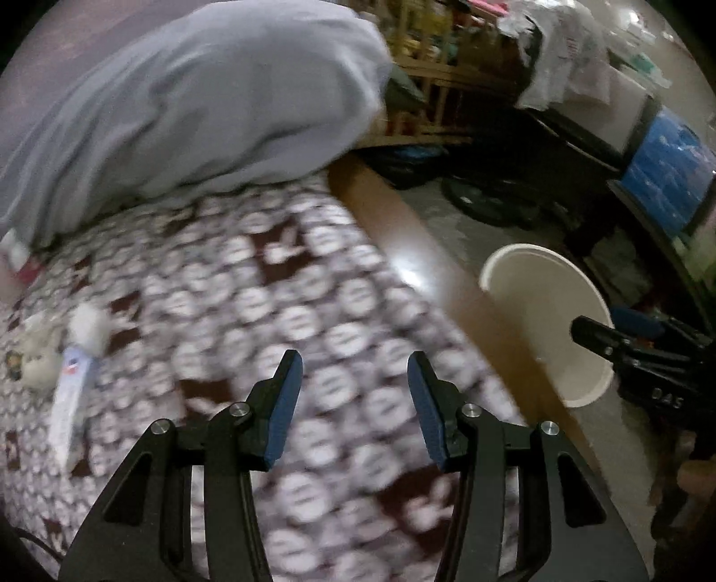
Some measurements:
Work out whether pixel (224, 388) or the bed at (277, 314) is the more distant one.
The bed at (277, 314) is further away.
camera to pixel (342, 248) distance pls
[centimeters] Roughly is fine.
It's roughly 22 cm from the lens.
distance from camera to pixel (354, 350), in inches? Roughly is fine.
It's about 7 in away.
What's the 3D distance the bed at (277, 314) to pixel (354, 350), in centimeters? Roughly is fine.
Around 6 cm, point to point.
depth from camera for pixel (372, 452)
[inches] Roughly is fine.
Pixel (372, 452) sits about 5 in away.
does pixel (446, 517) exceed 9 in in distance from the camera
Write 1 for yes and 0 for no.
0
